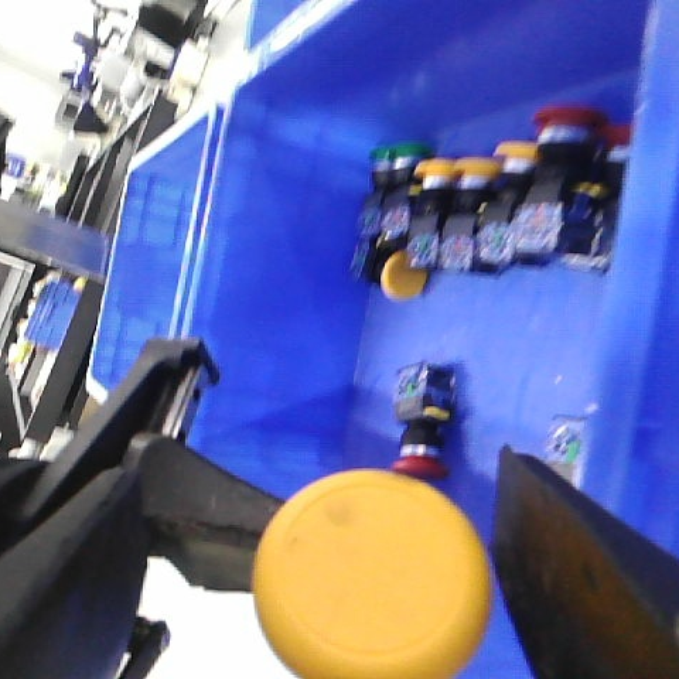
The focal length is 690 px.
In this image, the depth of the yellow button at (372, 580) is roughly 11 centimeters.
